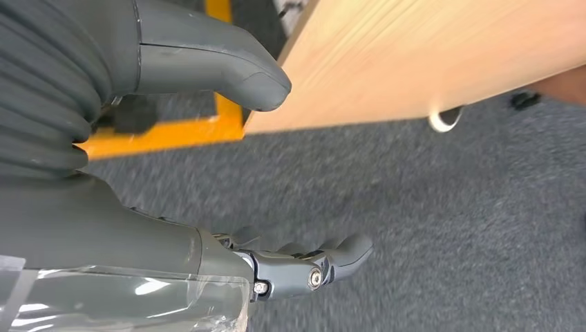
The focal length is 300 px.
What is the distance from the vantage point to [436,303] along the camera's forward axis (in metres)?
0.829

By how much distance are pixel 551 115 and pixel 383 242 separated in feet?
2.411

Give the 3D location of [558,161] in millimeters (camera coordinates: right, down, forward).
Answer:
(876, -27, 967)

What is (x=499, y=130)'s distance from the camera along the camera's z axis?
0.923m

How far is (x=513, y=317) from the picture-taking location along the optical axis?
88.3 cm

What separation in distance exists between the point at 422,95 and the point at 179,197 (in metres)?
0.584

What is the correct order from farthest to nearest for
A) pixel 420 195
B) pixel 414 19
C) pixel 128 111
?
pixel 420 195
pixel 128 111
pixel 414 19

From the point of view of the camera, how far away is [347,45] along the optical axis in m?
0.315

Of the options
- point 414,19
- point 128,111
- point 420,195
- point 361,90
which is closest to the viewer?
point 414,19

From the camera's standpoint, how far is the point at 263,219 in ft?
2.445

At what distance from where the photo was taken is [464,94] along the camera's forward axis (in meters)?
0.629

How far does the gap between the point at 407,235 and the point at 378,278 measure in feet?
0.472

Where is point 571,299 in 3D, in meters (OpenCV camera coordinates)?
(0.887, 0.410, 0.936)

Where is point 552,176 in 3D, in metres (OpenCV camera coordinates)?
(0.848, 0.020, 0.957)

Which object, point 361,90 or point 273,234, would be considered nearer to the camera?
point 361,90

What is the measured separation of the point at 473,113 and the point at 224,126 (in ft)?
2.444

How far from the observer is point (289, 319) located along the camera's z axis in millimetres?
737

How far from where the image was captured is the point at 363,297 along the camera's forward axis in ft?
2.575

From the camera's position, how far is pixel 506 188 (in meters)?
0.913

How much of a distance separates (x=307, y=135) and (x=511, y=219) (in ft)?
2.265

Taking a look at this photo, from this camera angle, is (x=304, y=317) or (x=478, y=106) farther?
(x=478, y=106)

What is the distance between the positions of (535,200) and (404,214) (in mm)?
473
